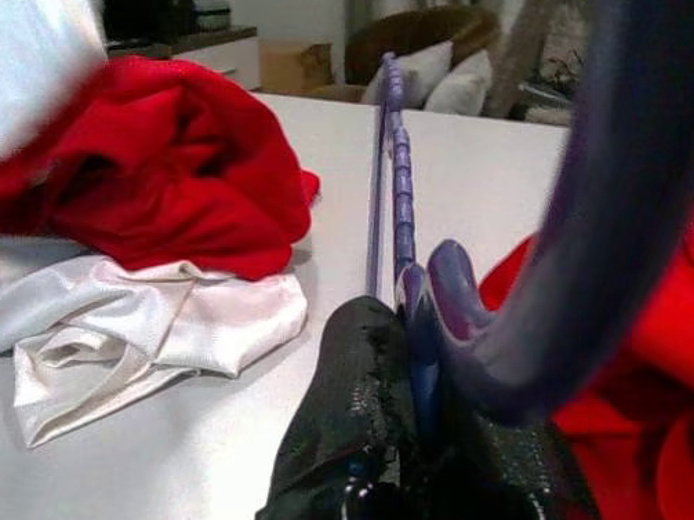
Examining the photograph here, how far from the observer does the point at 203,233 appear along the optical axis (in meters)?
0.282

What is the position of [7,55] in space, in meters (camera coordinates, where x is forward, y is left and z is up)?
(0.252, 0.148, 0.089)

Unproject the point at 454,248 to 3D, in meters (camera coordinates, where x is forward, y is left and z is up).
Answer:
(0.087, -0.017, 0.002)

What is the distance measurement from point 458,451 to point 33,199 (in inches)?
9.64

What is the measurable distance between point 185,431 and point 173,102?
0.149 m

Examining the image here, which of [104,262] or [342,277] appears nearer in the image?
[104,262]

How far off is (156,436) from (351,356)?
18.9 cm

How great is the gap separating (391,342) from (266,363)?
0.689ft

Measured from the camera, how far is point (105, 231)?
25.8 cm

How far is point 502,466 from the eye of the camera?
6.1 cm

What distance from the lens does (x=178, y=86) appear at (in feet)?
0.877

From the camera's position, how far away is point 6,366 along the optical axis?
0.875 feet

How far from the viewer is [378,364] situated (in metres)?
0.071

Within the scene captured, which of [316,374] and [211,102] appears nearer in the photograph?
[316,374]

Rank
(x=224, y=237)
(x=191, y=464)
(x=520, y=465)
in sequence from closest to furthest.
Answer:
(x=520, y=465) → (x=191, y=464) → (x=224, y=237)

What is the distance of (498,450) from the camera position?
2.43 inches

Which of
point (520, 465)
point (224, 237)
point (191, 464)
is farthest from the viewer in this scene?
point (224, 237)

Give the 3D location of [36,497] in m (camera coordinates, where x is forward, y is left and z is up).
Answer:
(0.207, 0.115, -0.088)

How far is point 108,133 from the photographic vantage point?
0.240 meters

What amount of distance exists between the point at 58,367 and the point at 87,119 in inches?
4.32

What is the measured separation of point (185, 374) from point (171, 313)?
3.0 cm

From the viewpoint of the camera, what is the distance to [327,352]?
7.8 centimetres

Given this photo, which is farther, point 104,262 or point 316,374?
point 104,262
